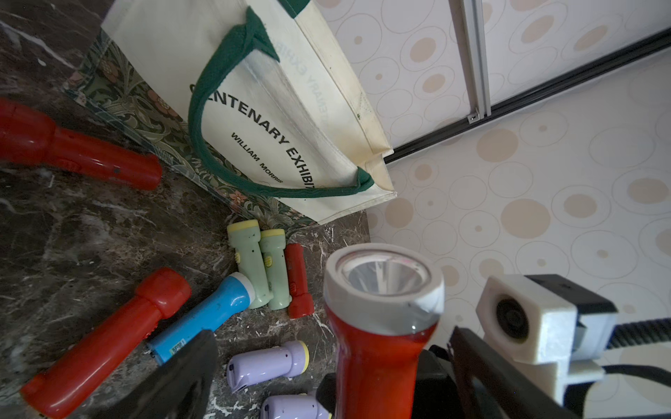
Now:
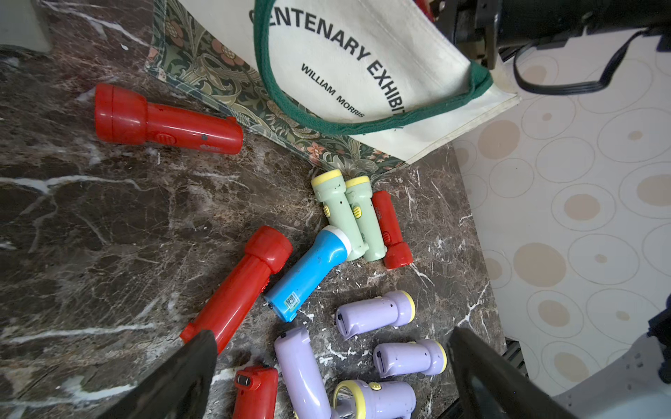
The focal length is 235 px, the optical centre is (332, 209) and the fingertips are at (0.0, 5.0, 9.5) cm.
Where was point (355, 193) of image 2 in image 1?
[269, 243]
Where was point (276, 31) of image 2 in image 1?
[212, 104]
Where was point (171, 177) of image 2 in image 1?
[62, 203]
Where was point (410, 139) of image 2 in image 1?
[321, 205]
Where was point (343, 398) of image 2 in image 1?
out of view
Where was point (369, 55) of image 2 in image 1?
[288, 142]
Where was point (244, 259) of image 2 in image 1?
[132, 301]
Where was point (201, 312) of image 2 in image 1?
[59, 361]
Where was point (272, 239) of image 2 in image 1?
[169, 281]
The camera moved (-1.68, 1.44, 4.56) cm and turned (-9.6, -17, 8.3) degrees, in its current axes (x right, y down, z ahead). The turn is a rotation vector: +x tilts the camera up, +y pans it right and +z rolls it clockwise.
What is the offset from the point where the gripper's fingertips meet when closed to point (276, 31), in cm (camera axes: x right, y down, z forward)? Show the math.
In image 1: (212, 104)
Lens distortion: small
Corrected for the turn = (212, 104) rotated by (9.6, 17, -8.3) degrees = (268, 81)
Shift in y = 81 − 31 = 50 px
Pixels from centre = 81 − 209 = -128 px
Depth = (focal length × move down − pixels from centre × move ahead) ÷ shift = (235 × 1.44 − (-128) × 4.56) ÷ 50 = (338.4 − (-583.68)) ÷ 50 = 922.08 ÷ 50 = 18.4 cm
Right of the camera ≈ -4.4 cm
Down from the camera ≈ -13.1 cm
Offset = (right, down, depth) − fingertips = (-4.4, -13.1, 18.4) − (0.0, 5.0, 9.5) = (-4.4, -18.1, 8.9) cm
Between the fingers? no
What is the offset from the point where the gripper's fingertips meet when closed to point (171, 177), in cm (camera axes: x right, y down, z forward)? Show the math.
In image 1: (62, 203)
Lens distortion: small, but non-square pixels can throw off triangulation
Estimated depth ≈ 24.3 cm
Right of the camera ≈ -16.6 cm
Down from the camera ≈ -3.1 cm
Offset = (right, down, depth) − fingertips = (-16.6, -3.1, 24.3) − (0.0, 5.0, 9.5) = (-16.6, -8.1, 14.8) cm
Between the fingers? no
